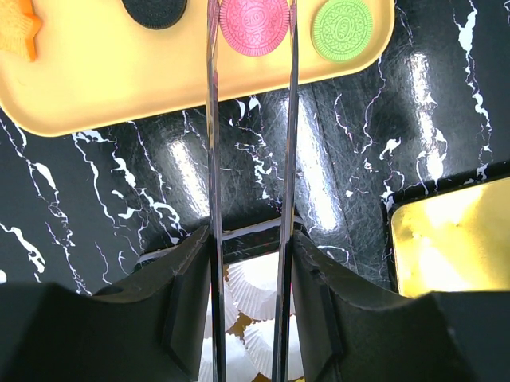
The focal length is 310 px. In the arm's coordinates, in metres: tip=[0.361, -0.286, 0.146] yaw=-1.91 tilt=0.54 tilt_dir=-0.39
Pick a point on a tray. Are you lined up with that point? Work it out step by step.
Tray: pixel (103, 71)
Going straight down, the gripper lands at: (249, 167)
Error right in the image ≈ -0.116 m
Error up in the image ≈ 0.079 m
Image right, in the arm's axes = (cos(yaw), sin(yaw)) = (cos(-1.91), sin(-1.91)) = (-0.333, -0.943)
Image up, in the arm's axes = (-sin(yaw), cos(yaw)) = (0.943, -0.333)
Move = error right · image right + error up · image up = -0.116 · (-0.333, -0.943) + 0.079 · (0.943, -0.333) = (0.113, 0.083) m
Target = tip + move = (0.361, -0.286) + (0.113, 0.083) = (0.474, -0.203) m
Distance to move = √(0.113² + 0.083²) = 0.140 m
Lined up (within 0.02 m)? 0.140 ≥ 0.02, so no
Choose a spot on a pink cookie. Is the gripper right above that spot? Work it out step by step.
Pink cookie: pixel (253, 25)
Going straight down, the gripper lands at: (249, 167)
Error right in the image ≈ 0.001 m
Error up in the image ≈ 0.095 m
Image right, in the arm's axes = (cos(yaw), sin(yaw)) = (cos(-1.91), sin(-1.91)) = (-0.333, -0.943)
Image up, in the arm's axes = (-sin(yaw), cos(yaw)) = (0.943, -0.333)
Move = error right · image right + error up · image up = 0.001 · (-0.333, -0.943) + 0.095 · (0.943, -0.333) = (0.089, -0.033) m
Target = tip + move = (0.361, -0.286) + (0.089, -0.033) = (0.450, -0.319) m
Distance to move = √(0.089² + (-0.033)²) = 0.095 m
Lined up (within 0.02 m)? 0.095 ≥ 0.02, so no
